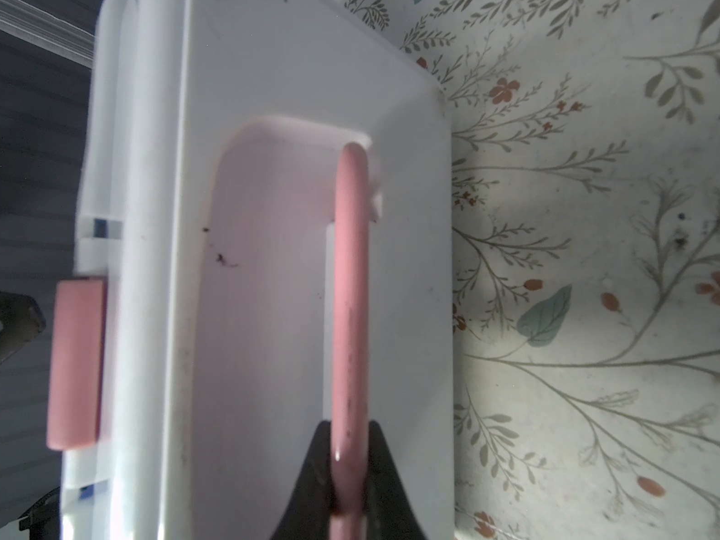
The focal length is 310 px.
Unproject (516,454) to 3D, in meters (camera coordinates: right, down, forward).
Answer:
(0.081, 0.089, 0.163)

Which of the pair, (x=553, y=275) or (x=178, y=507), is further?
(x=553, y=275)

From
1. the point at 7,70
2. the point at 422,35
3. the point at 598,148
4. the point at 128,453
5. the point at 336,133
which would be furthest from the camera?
the point at 7,70

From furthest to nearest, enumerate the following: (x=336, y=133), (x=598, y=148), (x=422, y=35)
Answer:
(x=422, y=35) > (x=598, y=148) > (x=336, y=133)

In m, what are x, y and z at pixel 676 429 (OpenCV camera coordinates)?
(0.126, 0.059, 0.128)

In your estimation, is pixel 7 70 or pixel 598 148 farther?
pixel 7 70

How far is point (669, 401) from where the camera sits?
5.08 inches

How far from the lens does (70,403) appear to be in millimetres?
94

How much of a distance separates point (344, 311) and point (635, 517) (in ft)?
0.530

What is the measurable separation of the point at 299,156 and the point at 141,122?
0.139 ft

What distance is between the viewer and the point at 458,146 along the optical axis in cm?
19.0

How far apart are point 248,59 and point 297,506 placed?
0.334 ft

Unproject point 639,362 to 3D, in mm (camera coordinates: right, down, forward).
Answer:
(119, 37, 135)

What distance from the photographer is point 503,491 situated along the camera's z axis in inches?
6.54

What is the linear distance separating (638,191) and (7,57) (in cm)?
95.5

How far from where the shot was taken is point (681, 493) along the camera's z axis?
0.126 m

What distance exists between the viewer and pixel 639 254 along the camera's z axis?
0.136 metres

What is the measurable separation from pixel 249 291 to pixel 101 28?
0.095 metres

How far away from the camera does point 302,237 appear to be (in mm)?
100

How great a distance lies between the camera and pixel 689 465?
12.5cm

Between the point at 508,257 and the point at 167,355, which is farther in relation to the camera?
the point at 508,257

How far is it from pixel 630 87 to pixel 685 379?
11.8 cm

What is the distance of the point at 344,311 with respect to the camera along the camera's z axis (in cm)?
7.0
